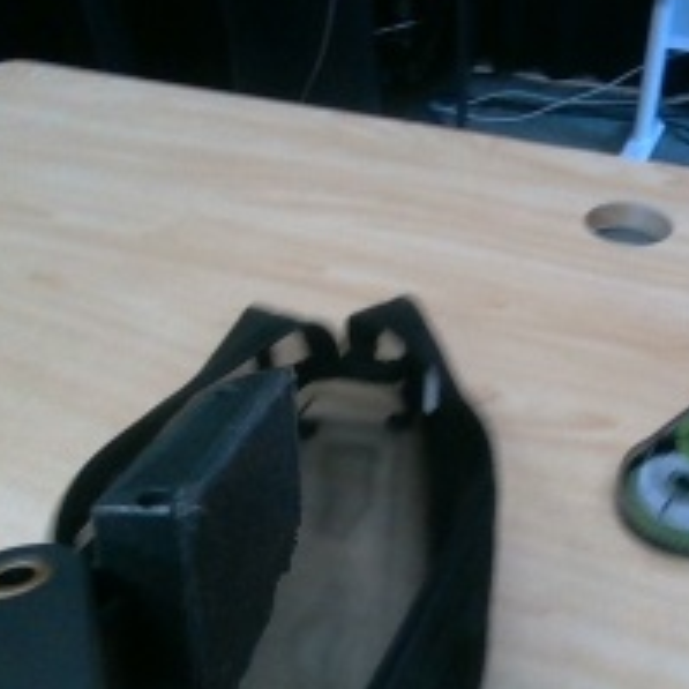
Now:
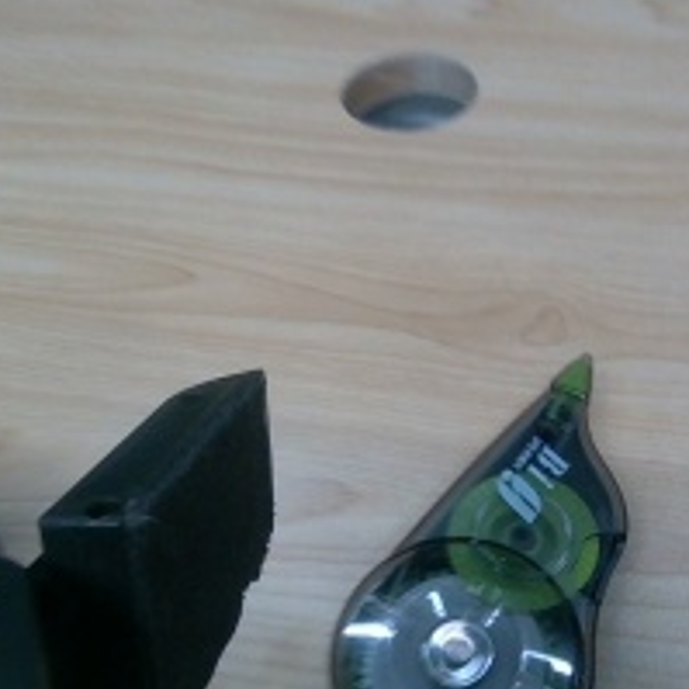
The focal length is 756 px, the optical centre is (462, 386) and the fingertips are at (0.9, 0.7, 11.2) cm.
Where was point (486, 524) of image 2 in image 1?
out of view
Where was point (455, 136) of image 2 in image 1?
[659, 252]
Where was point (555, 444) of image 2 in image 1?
out of view
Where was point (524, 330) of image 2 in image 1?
out of view
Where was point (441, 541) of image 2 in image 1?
[672, 439]
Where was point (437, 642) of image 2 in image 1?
[677, 476]
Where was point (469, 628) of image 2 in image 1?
out of view
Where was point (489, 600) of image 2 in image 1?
out of view
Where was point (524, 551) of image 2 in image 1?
out of view
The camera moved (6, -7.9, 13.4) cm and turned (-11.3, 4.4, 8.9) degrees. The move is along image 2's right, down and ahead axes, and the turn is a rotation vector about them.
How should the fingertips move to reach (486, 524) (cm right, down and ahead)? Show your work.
Same point in image 1: out of view, so can't triangulate
Depth by eye ~ 15.3 cm
Right of the camera = (x - centre x) * depth / focal length = (486 - 462) * 15.3 / 756 = 0.5 cm
Down from the camera = (y - centre y) * depth / focal length = (524 - 386) * 15.3 / 756 = 2.8 cm
From the fingertips = (right, down, depth) - fingertips = (0.5, 2.8, 15.3) - (0.9, 0.7, 11.2) = (-0.4, 2.1, 4.1) cm
Would the fingertips close on that exact spot? no
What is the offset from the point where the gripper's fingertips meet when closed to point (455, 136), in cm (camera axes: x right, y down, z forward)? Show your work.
Same point in image 1: (659, 252)
Lens distortion: small
Corrected for the turn = (659, 252) rotated by (11.3, -4.4, -8.9) degrees = (572, 68)
Shift in x = 572 - 455 = 117 px
Pixels from centre = 572 - 462 = 110 px
Depth = (focal length * move right - pixels from centre * move ahead) / shift = (756 * 6 - 110 * 13.4) / 117 = (4536 - 1474) / 117 = 3062 / 117 = 26.2 cm
Right of the camera = (x - centre x) * depth / focal length = (455 - 462) * 26.2 / 756 = -0.2 cm
Down from the camera = (y - centre y) * depth / focal length = (136 - 386) * 26.2 / 756 = -8.7 cm
From the fingertips = (right, down, depth) - fingertips = (-0.2, -8.7, 26.2) - (0.9, 0.7, 11.2) = (-1.1, -9.4, 15.0) cm
Would the fingertips close on that exact spot? no
